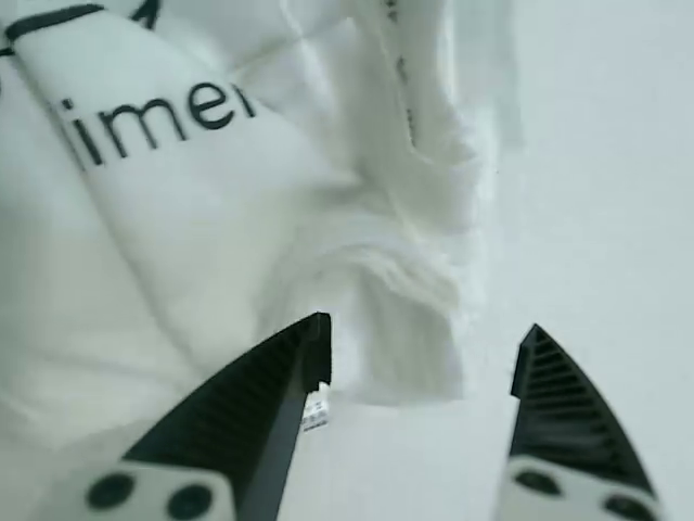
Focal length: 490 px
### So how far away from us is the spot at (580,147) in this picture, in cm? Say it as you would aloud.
twenty-two centimetres

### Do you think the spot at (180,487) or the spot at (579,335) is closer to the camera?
the spot at (180,487)

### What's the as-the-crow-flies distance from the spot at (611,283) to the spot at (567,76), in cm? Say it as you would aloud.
ten centimetres

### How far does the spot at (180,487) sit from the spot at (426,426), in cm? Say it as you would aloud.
seventeen centimetres

